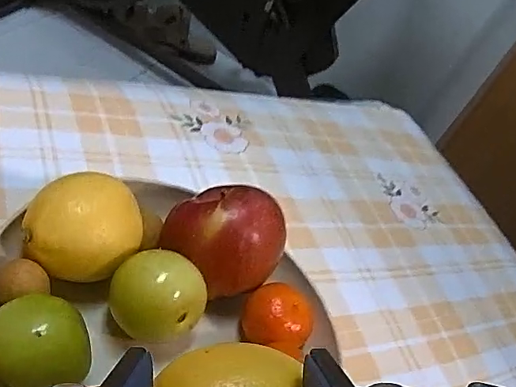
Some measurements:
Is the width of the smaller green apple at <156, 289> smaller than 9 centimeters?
Yes
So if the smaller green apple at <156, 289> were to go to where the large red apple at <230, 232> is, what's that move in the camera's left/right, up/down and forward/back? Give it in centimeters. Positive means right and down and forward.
(3.5, -2.6, 2.7)
